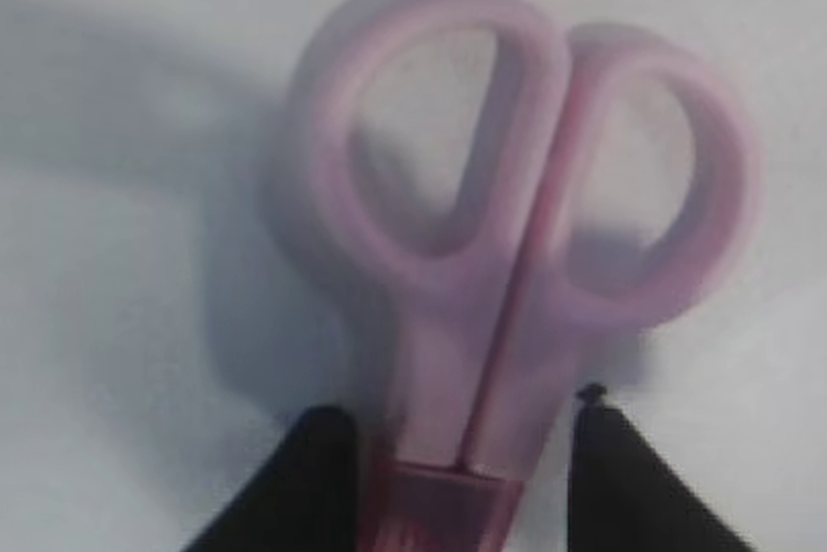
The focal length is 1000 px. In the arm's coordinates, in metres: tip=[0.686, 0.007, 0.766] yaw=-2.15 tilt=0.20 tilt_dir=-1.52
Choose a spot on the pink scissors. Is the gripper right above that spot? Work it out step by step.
Pink scissors: at (501, 270)
Where the gripper would land: (461, 483)
Offset right in the image ~ 0.005 m
Offset up in the image ~ 0.026 m
Image right, in the arm's axes = (cos(yaw), sin(yaw)) = (cos(-2.15), sin(-2.15)) = (-0.547, -0.837)
Image up, in the arm's axes = (-sin(yaw), cos(yaw)) = (0.837, -0.547)
Move = offset right * image right + offset up * image up = 0.005 * (-0.547, -0.837) + 0.026 * (0.837, -0.547) = (0.019, -0.018) m
Target = tip + move = (0.686, 0.007) + (0.019, -0.018) = (0.705, -0.011) m
Length of the move = sqrt(0.019**2 + (-0.018)**2) = 0.026 m
Lined up (within 0.02 m)? 0.026 >= 0.02, so no
